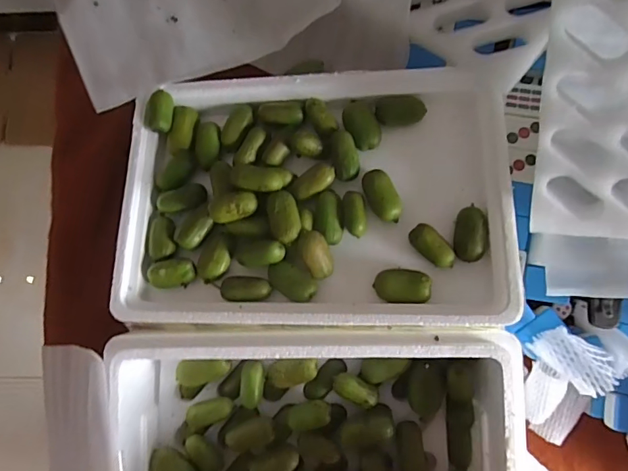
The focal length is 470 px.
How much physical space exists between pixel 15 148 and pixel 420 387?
1139 mm

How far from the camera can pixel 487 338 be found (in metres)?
0.38

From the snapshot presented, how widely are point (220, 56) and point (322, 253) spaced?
0.765ft

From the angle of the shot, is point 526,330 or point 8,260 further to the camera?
point 8,260

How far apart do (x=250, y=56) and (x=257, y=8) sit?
0.05 metres

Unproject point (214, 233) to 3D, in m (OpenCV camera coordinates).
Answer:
(-0.091, -0.001, 0.427)

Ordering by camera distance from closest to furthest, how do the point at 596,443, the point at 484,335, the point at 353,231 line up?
the point at 484,335 < the point at 353,231 < the point at 596,443

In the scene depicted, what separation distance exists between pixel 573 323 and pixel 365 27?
1.135 ft

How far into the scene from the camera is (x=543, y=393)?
0.42 metres

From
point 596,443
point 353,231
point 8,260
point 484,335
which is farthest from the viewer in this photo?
point 8,260

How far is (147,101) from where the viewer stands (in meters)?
0.46

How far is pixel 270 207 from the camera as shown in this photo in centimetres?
40.9

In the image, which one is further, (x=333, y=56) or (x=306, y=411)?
(x=333, y=56)

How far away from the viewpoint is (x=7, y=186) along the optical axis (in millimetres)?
1132

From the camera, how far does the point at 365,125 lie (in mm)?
426

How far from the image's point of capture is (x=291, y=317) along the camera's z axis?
38.8 centimetres

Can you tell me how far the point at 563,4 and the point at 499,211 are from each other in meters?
0.16

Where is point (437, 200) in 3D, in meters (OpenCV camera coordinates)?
(0.111, -0.031, 0.424)

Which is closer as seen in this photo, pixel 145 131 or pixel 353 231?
pixel 353 231

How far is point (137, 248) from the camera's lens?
1.407 feet

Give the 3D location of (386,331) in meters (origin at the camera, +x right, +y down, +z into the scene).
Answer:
(0.058, 0.078, 0.381)

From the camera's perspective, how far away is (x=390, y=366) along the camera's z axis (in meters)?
0.41

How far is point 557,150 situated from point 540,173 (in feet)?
0.07
